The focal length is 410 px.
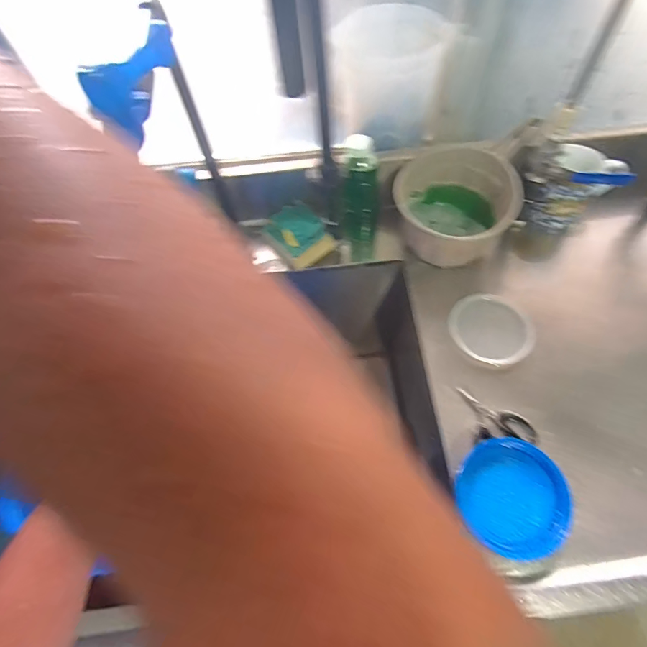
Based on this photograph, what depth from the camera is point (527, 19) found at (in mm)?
572

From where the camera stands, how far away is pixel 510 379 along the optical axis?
1.769 ft

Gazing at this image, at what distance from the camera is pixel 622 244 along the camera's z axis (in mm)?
701

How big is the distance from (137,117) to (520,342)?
50.1cm

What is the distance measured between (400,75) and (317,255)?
0.28 m

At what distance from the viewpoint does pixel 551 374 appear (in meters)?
0.53

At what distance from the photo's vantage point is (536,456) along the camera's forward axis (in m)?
0.46

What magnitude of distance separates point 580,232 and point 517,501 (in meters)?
0.53

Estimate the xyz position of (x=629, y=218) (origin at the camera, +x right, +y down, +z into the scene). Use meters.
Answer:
(0.540, -0.184, 0.687)

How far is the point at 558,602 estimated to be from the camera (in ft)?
1.35

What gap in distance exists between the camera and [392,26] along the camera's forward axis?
0.56 m

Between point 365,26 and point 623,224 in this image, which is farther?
point 623,224

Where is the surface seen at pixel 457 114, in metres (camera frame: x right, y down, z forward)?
(0.220, -0.341, 0.651)

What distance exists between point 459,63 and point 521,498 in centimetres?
59.4

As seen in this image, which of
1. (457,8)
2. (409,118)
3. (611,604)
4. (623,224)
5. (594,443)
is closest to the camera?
(611,604)

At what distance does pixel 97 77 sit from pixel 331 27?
0.43 m

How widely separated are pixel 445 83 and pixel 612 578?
659mm

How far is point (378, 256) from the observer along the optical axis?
2.361 feet

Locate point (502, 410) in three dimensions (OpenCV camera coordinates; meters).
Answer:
(0.228, 0.111, 0.508)

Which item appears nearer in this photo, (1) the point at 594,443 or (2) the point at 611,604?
(2) the point at 611,604

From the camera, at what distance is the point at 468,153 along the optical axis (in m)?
0.59

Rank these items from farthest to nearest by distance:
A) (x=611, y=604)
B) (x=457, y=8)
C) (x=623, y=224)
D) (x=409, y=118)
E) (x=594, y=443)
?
(x=623, y=224)
(x=409, y=118)
(x=457, y=8)
(x=594, y=443)
(x=611, y=604)

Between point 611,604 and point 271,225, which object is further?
point 271,225
